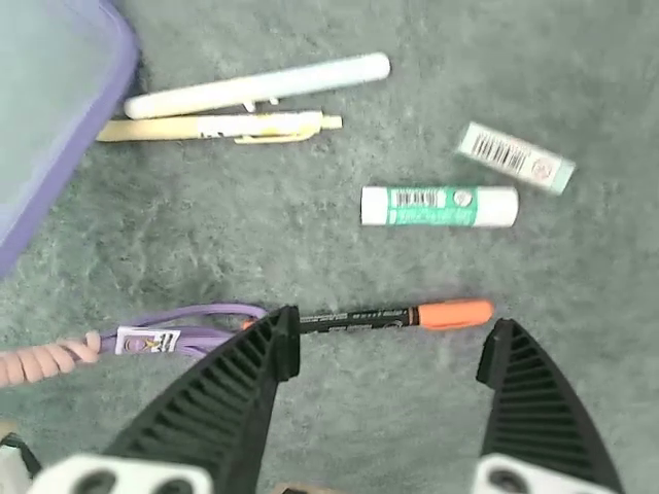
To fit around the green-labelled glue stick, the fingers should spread 0.021 meters.
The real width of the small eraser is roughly 0.019 meters.
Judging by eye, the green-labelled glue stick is 0.243 meters from the camera.
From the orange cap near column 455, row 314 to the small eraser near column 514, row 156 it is 0.090 meters.
